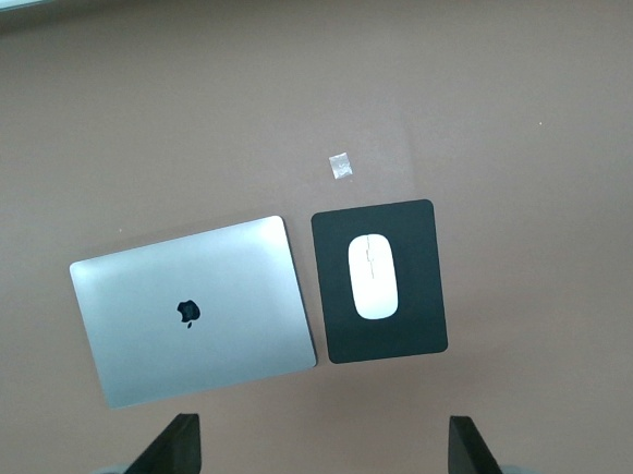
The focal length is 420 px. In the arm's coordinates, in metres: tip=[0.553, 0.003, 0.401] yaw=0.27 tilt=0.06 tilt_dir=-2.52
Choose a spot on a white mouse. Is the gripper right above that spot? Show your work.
White mouse: pixel (372, 266)
Spot straight below the gripper: (360, 280)
Error right in the picture: about 0.016 m
Error up in the picture: about 0.017 m
Picture right, in the arm's axes = (cos(yaw), sin(yaw)) = (cos(0.27), sin(0.27)) = (0.964, 0.267)
Picture up, in the arm's axes = (-sin(yaw), cos(yaw)) = (-0.267, 0.964)
Move = error right * picture right + error up * picture up = 0.016 * (0.964, 0.267) + 0.017 * (-0.267, 0.964) = (0.011, 0.021) m
Target = tip + move = (0.553, 0.003) + (0.011, 0.021) = (0.564, 0.024) m
Length of the move = sqrt(0.011^2 + 0.021^2) = 0.024 m
Lined up (within 0.02 m)? 0.024 >= 0.02, so no
